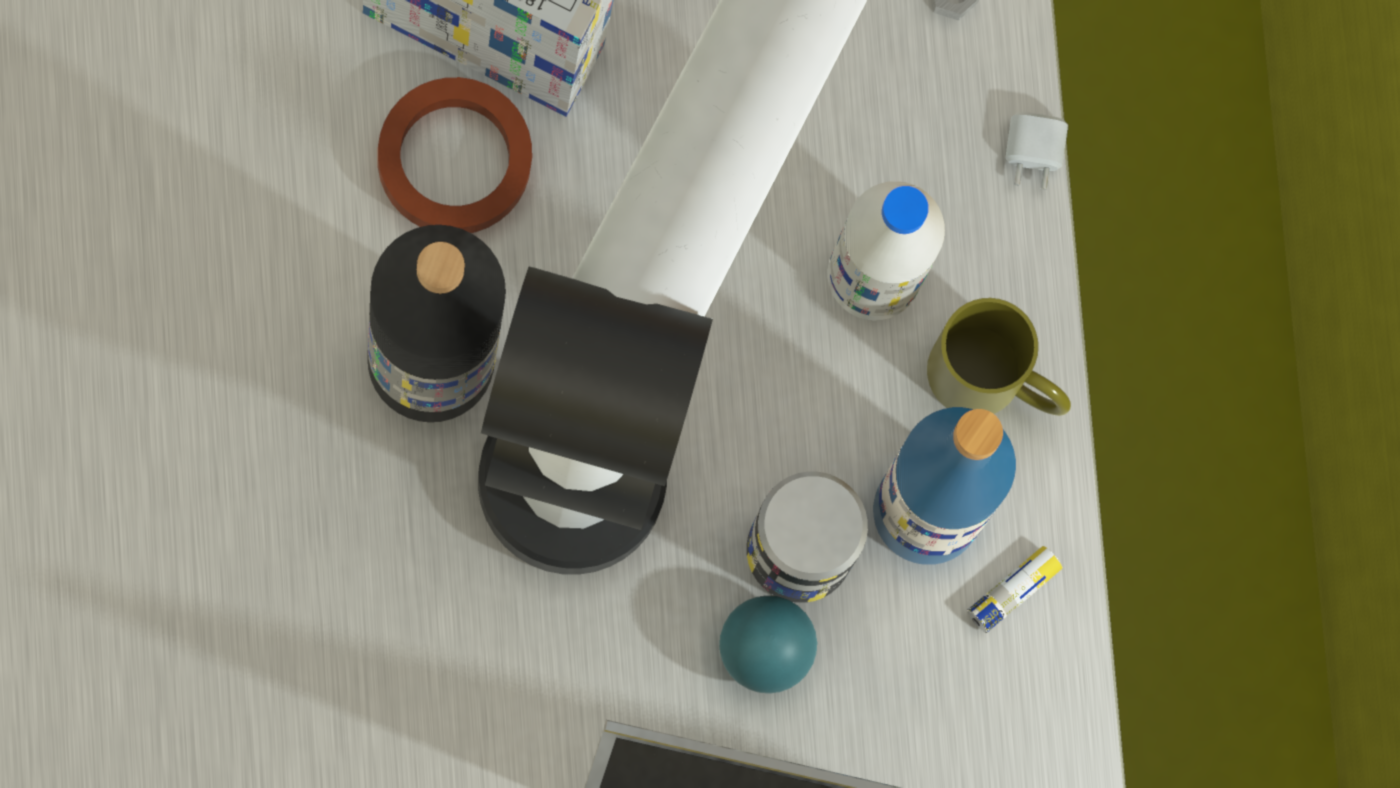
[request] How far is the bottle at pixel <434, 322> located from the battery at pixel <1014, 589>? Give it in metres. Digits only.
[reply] 0.49
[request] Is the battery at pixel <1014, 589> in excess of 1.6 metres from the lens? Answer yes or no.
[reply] yes
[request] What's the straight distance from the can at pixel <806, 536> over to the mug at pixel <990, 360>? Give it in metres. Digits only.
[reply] 0.23
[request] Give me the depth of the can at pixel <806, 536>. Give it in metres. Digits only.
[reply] 3.60
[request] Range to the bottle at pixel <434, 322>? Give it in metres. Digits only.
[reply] 3.46
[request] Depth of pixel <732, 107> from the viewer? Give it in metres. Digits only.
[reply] 3.05
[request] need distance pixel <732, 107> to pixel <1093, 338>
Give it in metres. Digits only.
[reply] 1.71
